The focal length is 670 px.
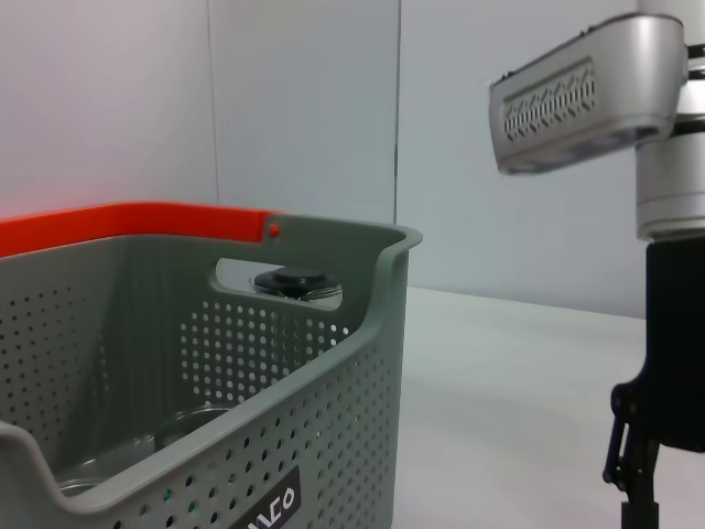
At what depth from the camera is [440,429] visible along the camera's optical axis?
0.553 metres

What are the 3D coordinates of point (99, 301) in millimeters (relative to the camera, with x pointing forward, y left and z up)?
(484, 176, -23)

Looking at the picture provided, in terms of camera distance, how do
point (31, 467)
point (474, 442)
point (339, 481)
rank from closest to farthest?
point (31, 467) < point (339, 481) < point (474, 442)

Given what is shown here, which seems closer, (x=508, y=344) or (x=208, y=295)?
(x=208, y=295)

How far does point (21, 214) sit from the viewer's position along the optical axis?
44.0cm

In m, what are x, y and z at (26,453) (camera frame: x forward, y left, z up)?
(0.170, 0.080, -0.046)

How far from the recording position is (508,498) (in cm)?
46.3

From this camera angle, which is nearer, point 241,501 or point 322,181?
point 241,501

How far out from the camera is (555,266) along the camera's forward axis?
2.896 feet

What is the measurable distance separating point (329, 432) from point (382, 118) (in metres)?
0.651

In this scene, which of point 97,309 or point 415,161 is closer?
point 97,309

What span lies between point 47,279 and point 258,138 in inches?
22.36

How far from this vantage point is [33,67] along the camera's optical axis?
0.435 m

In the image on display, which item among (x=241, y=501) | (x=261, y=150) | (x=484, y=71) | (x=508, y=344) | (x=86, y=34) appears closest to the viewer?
(x=241, y=501)

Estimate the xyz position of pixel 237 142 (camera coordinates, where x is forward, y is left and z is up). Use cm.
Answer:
(99.4, 16.0, 18.7)

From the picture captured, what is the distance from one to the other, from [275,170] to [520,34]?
0.379 m

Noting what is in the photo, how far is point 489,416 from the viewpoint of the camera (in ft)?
1.894

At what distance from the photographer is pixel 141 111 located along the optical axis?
1.706 ft

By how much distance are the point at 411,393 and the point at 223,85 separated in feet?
1.885

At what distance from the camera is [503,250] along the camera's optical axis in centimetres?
90.3

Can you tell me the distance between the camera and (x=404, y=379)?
64.8 cm

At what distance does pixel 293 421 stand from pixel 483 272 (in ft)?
2.207

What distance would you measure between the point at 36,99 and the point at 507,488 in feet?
1.350
